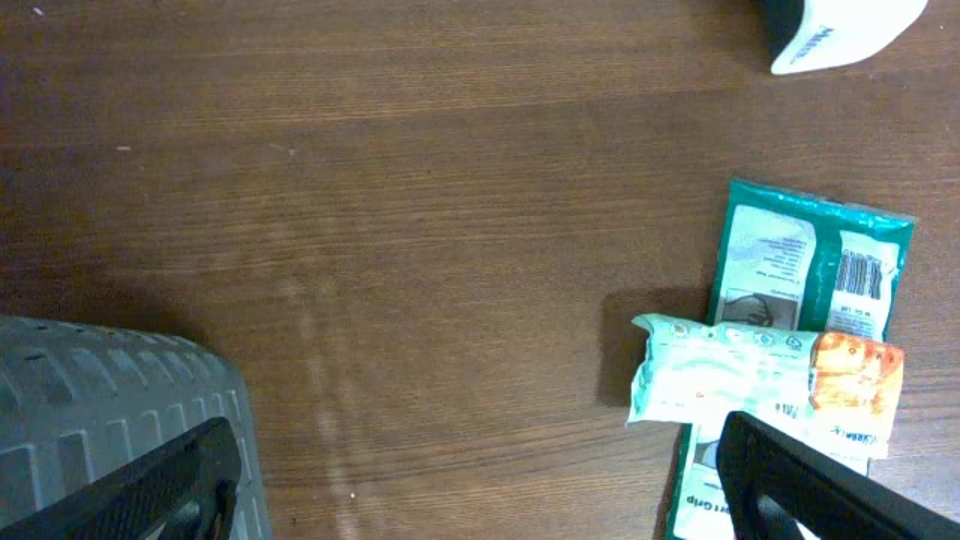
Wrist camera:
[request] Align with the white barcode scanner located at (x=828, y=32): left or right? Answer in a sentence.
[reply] To bring the tool in line with the white barcode scanner located at (x=828, y=32), nudge it right.
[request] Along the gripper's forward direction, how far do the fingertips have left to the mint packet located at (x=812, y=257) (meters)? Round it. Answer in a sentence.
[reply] For the fingertips to be even with the mint packet located at (x=812, y=257), the arm must advance 0.25 meters.
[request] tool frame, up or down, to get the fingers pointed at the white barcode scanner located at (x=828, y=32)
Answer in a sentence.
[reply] For pointing at the white barcode scanner located at (x=828, y=32), the required vertical shift in the gripper's own frame is up.
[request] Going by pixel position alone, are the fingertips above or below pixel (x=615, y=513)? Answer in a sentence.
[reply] In the picture, the fingertips are above pixel (x=615, y=513).
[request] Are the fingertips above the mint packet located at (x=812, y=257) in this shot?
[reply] No.
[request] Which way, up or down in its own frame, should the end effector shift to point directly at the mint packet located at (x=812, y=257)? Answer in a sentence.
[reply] In the gripper's frame, the vertical direction toward the mint packet located at (x=812, y=257) is down.
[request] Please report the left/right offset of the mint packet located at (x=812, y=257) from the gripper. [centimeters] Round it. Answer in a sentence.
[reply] Centering the tool tip on the mint packet located at (x=812, y=257) calls for a sideways translation of 24 centimeters to the right.
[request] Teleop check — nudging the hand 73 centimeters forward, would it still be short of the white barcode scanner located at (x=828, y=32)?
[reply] no
